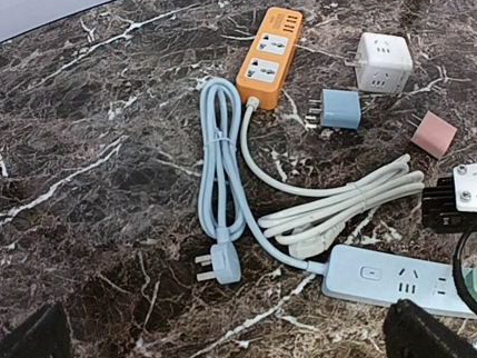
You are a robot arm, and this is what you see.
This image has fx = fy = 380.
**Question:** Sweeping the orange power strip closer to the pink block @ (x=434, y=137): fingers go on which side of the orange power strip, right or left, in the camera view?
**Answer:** Left

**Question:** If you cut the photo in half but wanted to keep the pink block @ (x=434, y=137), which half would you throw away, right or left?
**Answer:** Left

